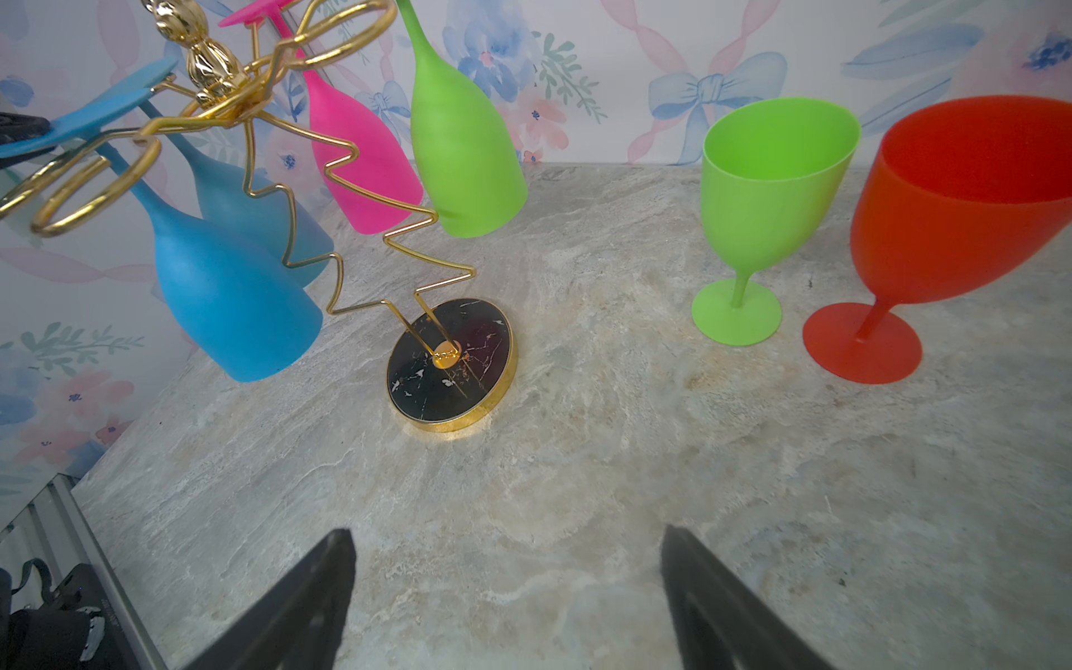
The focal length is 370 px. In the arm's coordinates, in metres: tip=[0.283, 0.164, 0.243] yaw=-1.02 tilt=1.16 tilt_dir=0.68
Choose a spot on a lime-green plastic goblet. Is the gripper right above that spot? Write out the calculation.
Lime-green plastic goblet: pixel (779, 147)
Where the gripper would land: (599, 616)
Offset right in the image ≈ 0.183 m
Offset up in the image ≈ 0.244 m
Image right, in the arm's axes = (cos(yaw), sin(yaw)) = (cos(-1.02), sin(-1.02)) = (0.523, -0.852)
Image up, in the arm's axes = (-sin(yaw), cos(yaw)) = (0.852, 0.523)
Move = offset right * image right + offset up * image up = 0.183 * (0.523, -0.852) + 0.244 * (0.852, 0.523) = (0.304, -0.028) m
New position = tip + move = (0.283, 0.164) + (0.304, -0.028) = (0.587, 0.136) m
Distance to move = sqrt(0.304^2 + (-0.028)^2) = 0.305 m
Lined up (within 0.02 m)? 0.305 >= 0.02, so no
